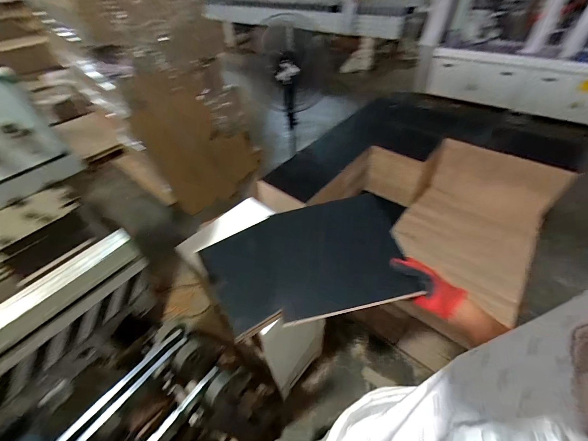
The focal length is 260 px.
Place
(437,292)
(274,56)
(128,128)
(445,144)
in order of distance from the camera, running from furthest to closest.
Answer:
(128,128) → (445,144) → (274,56) → (437,292)

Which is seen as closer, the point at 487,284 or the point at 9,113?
the point at 9,113

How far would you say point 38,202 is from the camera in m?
0.397

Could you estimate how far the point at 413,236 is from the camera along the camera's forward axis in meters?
1.372

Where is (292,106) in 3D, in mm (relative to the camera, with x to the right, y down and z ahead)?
(-8, -691, 1574)

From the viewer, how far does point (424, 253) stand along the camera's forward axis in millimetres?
1357

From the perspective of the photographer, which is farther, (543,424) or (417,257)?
(417,257)

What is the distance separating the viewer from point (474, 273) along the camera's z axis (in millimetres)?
1313

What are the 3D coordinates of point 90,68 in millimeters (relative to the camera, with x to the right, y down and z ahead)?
(-1440, -1079, 1848)

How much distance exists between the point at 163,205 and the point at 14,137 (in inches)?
83.90

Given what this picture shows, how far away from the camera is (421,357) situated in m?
1.155

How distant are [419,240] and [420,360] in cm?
56.6

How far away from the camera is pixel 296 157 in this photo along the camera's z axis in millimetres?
1373

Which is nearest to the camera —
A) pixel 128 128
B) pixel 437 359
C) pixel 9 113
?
pixel 9 113

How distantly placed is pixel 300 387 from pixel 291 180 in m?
1.050

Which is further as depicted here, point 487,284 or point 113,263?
point 487,284

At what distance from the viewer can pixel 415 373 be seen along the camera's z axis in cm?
127.1

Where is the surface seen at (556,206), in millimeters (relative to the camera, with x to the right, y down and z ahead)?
(1319, -70, 1303)

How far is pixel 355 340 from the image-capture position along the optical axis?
137.6 cm

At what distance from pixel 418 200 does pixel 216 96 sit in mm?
1735

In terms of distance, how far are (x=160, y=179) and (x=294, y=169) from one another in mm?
1287

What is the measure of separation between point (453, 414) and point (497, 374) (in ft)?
0.195

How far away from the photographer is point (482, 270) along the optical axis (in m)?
1.314
